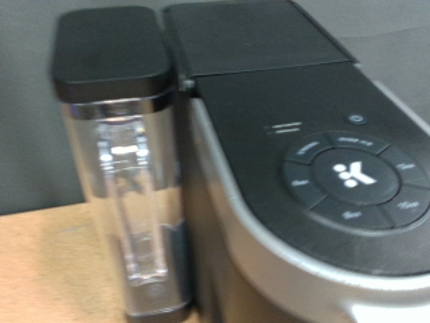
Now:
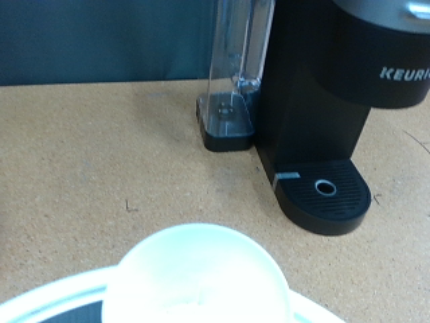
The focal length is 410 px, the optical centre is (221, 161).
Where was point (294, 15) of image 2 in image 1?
[201, 195]
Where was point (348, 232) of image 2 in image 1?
out of view
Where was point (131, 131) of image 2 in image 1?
[26, 301]
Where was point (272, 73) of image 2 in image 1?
[194, 243]
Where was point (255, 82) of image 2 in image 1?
[162, 277]
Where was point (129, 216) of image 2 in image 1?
out of view
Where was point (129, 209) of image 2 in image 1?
out of view
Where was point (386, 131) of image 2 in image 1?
hidden
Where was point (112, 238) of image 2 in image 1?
out of view
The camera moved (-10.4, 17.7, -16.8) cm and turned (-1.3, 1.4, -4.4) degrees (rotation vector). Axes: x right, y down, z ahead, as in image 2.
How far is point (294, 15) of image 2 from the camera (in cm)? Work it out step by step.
In image 1: (201, 195)
Lens distortion: small
With the camera's turn undone = (201, 195) rotated by (1.3, -1.4, 4.4) degrees = (189, 184)
Shift in y = 184 − 15 = 169 px
Pixels from centre = 184 − 161 = 23 px
Depth = (focal length × move down − pixels from centre × move ahead) ÷ shift = (410 × 17.7 − 23 × (-16.8)) ÷ 169 = (7257 − (-386.4)) ÷ 169 = 7643.4 ÷ 169 = 45.2 cm
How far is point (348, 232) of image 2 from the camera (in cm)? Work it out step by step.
In image 1: out of view, so can't triangulate
Depth by eye ≈ 52.2 cm
